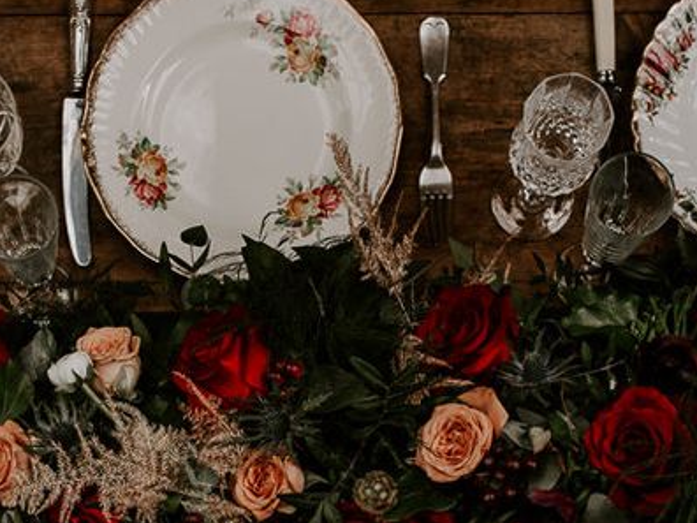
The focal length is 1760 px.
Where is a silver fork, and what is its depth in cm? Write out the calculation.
Pixel: (435, 161)
Endpoints: (433, 16), (437, 243)
Size in the image = sqrt((437 - 433)^2 + (243 - 16)^2) = 227 px
Actual size ≈ 18.2 cm
Distance from the camera = focal length * actual size / size in the image = 1760 * 18.2 / 227 = 141.1 cm
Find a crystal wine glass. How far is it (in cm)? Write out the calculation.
Pixel: (551, 155)
Endpoints: (516, 236), (585, 78)
Size in the image = sqrt((585 - 516)^2 + (236 - 78)^2) = 172 px
Actual size ≈ 13.4 cm
Distance from the camera = focal length * actual size / size in the image = 1760 * 13.4 / 172 = 137.1 cm
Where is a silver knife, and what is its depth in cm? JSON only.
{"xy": [74, 118], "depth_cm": 142.6}
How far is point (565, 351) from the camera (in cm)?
128.6
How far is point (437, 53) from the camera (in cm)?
141.6
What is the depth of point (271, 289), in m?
1.264
